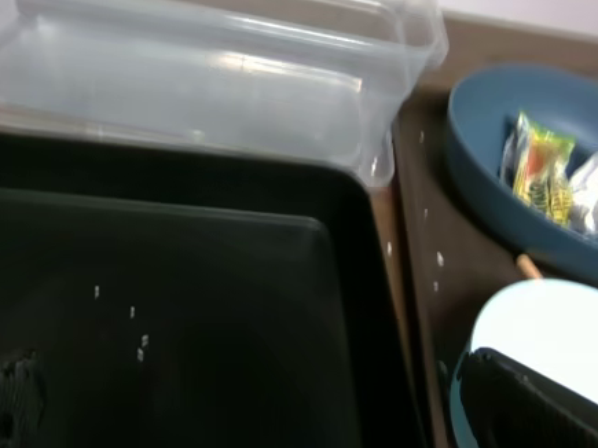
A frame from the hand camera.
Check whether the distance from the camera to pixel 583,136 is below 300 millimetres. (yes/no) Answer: no
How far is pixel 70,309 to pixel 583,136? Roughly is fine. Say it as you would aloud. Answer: four hundred two millimetres
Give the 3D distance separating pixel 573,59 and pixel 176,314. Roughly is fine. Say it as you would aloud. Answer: five hundred thirty-five millimetres
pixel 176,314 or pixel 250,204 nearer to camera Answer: pixel 176,314
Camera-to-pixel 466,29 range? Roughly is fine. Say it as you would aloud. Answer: five hundred thirty millimetres
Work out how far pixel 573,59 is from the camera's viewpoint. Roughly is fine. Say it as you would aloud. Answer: five hundred thirty-one millimetres
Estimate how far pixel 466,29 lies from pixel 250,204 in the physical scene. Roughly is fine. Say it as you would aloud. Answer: four hundred millimetres
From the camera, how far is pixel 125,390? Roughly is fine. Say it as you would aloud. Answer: one hundred ninety-four millimetres
